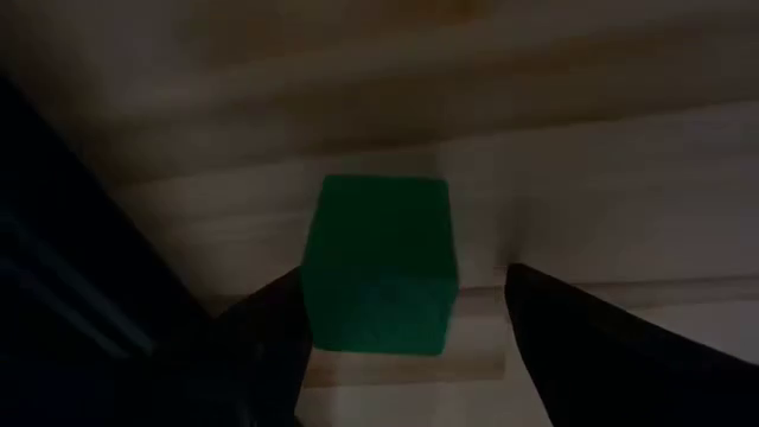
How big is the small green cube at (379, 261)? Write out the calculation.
Actual size ≈ 3.8 cm
Opposite edges: (379, 176), (379, 352)
Size in pixels = 352 - 176 = 176 px
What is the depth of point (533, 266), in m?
0.102
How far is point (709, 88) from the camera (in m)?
0.069
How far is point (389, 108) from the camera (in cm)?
7.4
